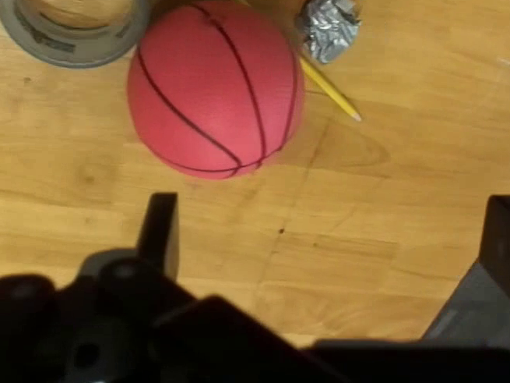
width check, the ball located at (x=213, y=87) vs 5 centimetres: is it wider
Reply YES or NO.
=> YES.
Which is further off, the ball located at (x=213, y=87) or the grey tape roll located at (x=68, y=47)?
=> The grey tape roll.
